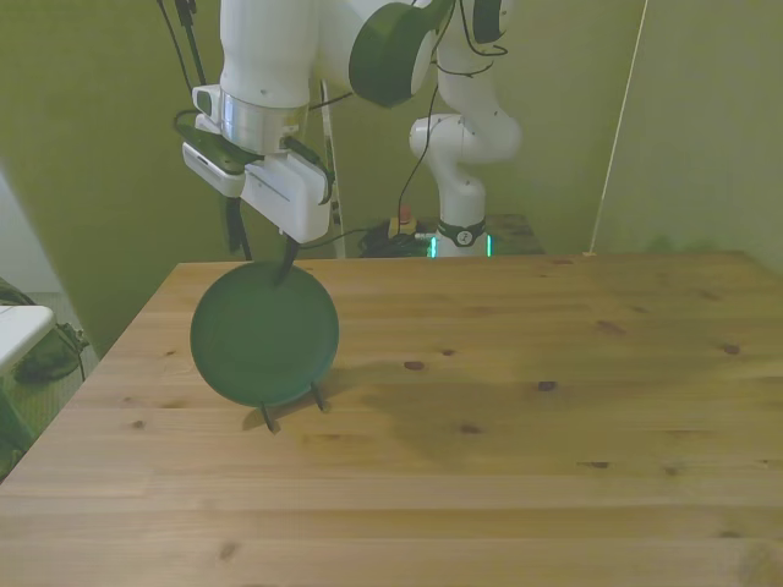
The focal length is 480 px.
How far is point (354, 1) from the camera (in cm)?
45.5
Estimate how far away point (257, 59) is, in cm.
41.8
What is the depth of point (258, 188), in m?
0.515
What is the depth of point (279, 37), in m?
0.408
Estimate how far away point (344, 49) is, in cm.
46.2
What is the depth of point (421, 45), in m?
0.462
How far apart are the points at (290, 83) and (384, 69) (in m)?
0.091
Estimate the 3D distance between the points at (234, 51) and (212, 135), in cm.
14.2
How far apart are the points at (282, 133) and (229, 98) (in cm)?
5.6
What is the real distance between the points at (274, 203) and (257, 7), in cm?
18.1
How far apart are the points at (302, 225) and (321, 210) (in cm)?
2.5
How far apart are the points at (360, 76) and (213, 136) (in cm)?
18.9
